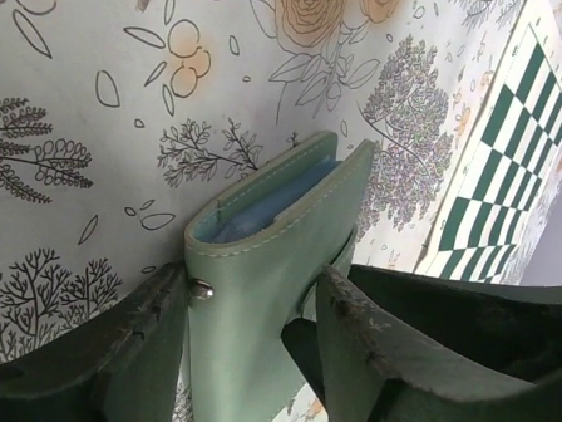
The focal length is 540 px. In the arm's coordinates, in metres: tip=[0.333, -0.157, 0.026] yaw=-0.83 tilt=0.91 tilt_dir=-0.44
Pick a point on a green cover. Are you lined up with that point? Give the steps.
Green cover: at (259, 270)
Where the gripper would land if it went straight down: (248, 275)
Error right in the picture ≈ 0.002 m
Error up in the picture ≈ 0.002 m
Picture right, in the arm's axes = (cos(yaw), sin(yaw)) = (cos(-0.83), sin(-0.83)) = (0.675, -0.738)
Picture up, in the arm's axes = (-sin(yaw), cos(yaw)) = (0.738, 0.675)
Move = error right × picture right + error up × picture up = 0.002 × (0.675, -0.738) + 0.002 × (0.738, 0.675) = (0.003, 0.000) m
Target = tip + move = (0.333, -0.157) + (0.003, 0.000) = (0.336, -0.157) m
Length of the move = √(0.003² + 0.000²) = 0.003 m
Lined up (within 0.02 m)? 0.003 < 0.02, so yes
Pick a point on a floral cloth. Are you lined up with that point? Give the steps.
Floral cloth: at (19, 69)
Where the gripper would land if it went straight down: (248, 275)
Error right in the picture ≈ -0.043 m
Error up in the picture ≈ 0.065 m
Picture right, in the arm's axes = (cos(yaw), sin(yaw)) = (cos(-0.83), sin(-0.83)) = (0.675, -0.738)
Picture up, in the arm's axes = (-sin(yaw), cos(yaw)) = (0.738, 0.675)
Move = error right × picture right + error up × picture up = -0.043 × (0.675, -0.738) + 0.065 × (0.738, 0.675) = (0.019, 0.076) m
Target = tip + move = (0.333, -0.157) + (0.019, 0.076) = (0.352, -0.081) m
Length of the move = √(0.019² + 0.076²) = 0.078 m
Lined up (within 0.02 m)? 0.078 ≥ 0.02, so no
